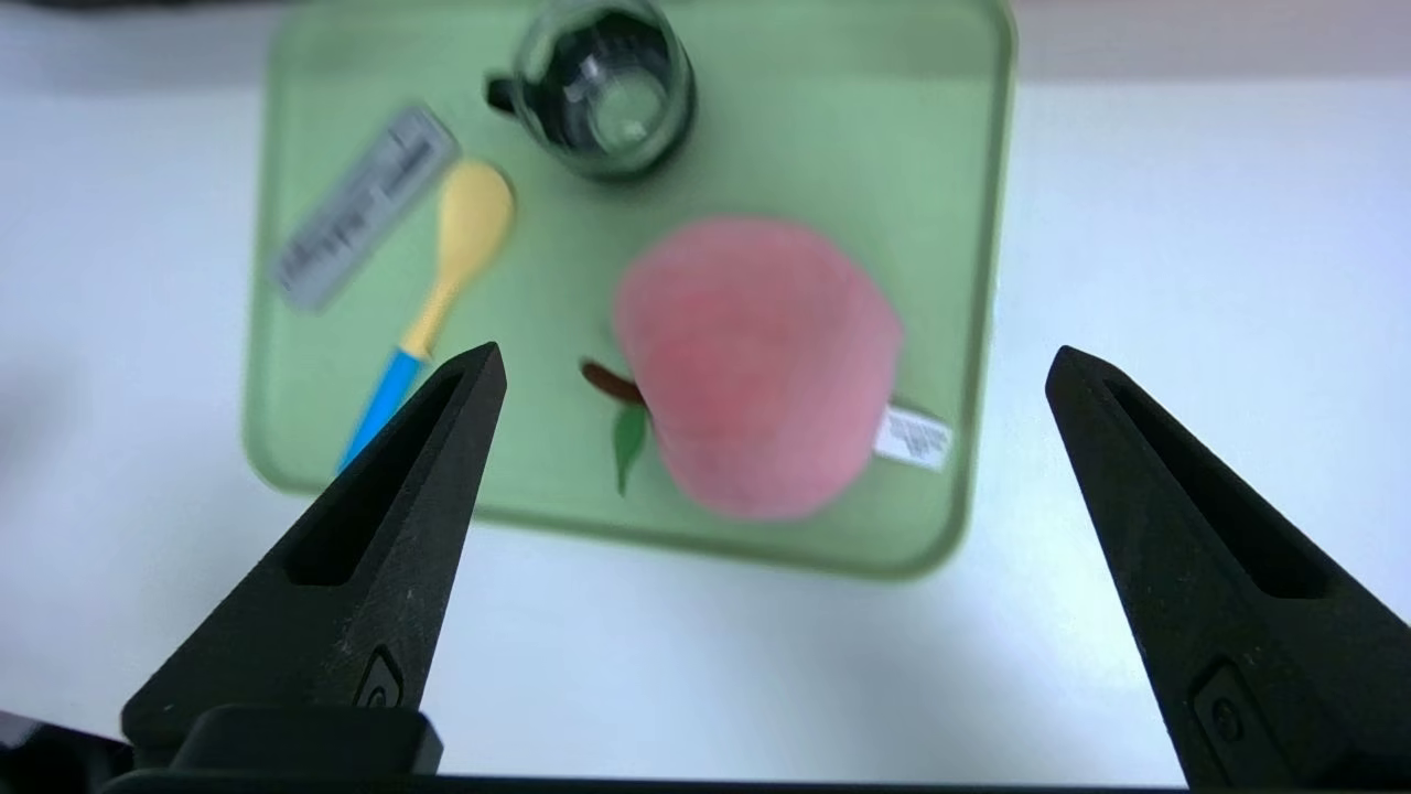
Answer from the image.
Find the depth of the peach at column 761, row 364. -> 26.0 cm
Please work out how wide the peach at column 761, row 364 is. -> 10.9 cm
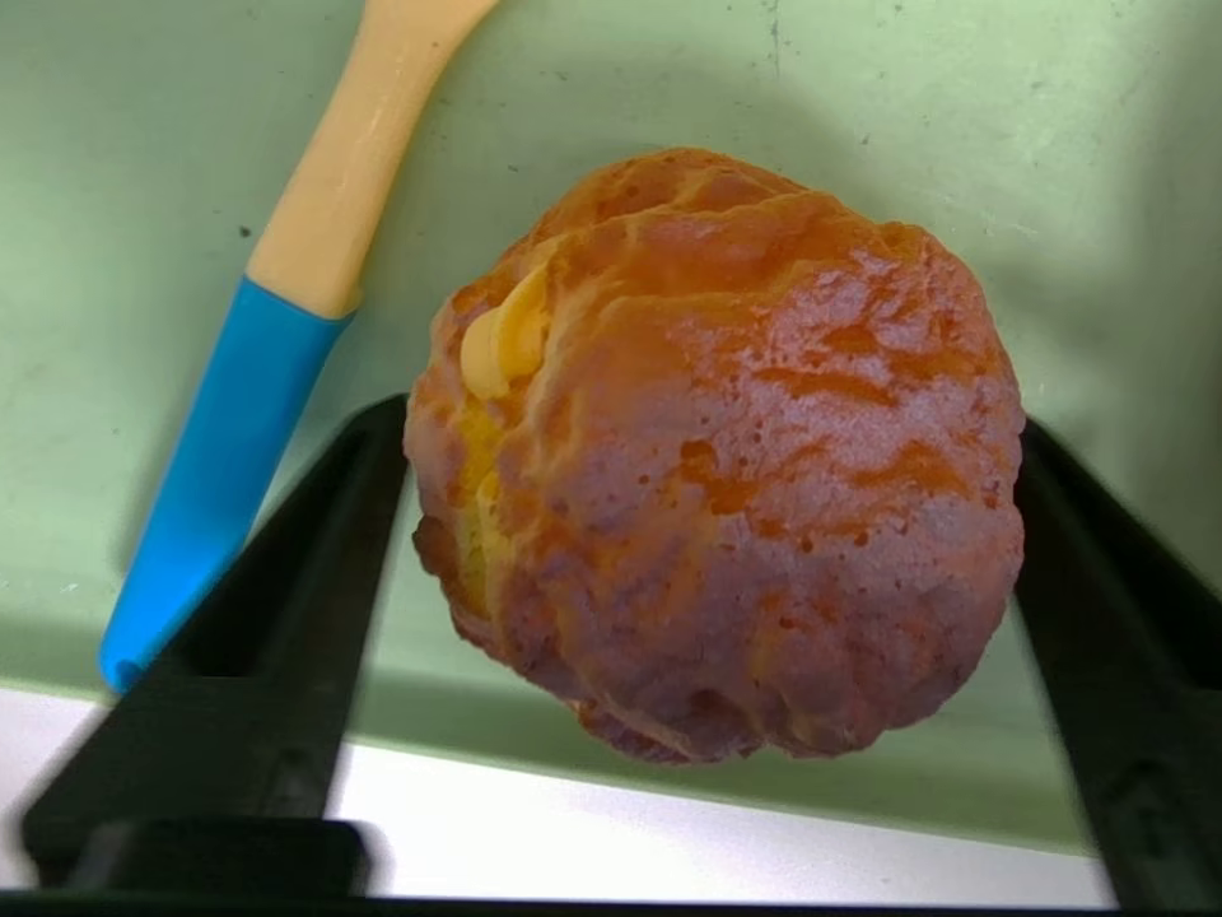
Find the depth of the bun at column 724, row 484. -> 6.6 cm
Please work out how wide the bun at column 724, row 484 is. -> 6.1 cm
